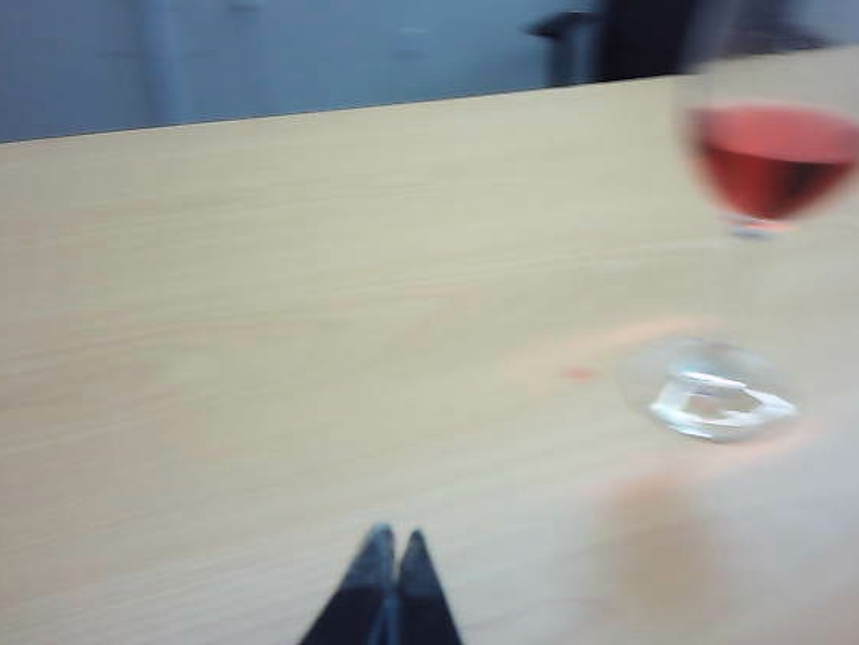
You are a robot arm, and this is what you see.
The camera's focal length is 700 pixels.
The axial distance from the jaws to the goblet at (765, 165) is 17.5 centimetres.
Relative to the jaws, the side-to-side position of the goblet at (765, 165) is 11.3 centimetres to the right.
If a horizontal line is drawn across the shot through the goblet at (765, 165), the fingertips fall below it.
